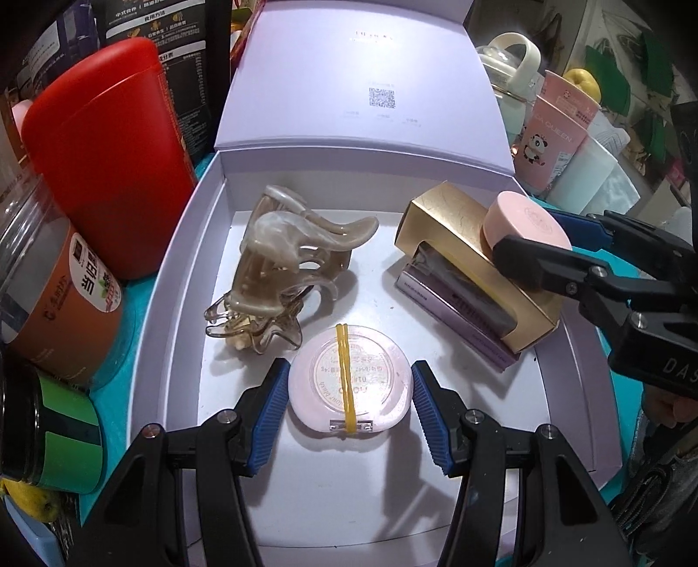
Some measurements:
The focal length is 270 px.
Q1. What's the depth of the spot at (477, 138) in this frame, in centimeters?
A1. About 16.2 centimeters

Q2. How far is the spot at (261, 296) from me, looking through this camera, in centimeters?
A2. About 8.1 centimeters

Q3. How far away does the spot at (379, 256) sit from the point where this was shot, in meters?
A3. About 0.177 meters

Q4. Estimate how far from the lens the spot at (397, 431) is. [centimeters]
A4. About 12.1 centimeters

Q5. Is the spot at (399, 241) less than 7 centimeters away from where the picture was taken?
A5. No

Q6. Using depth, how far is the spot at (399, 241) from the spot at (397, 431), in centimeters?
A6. About 10.6 centimeters

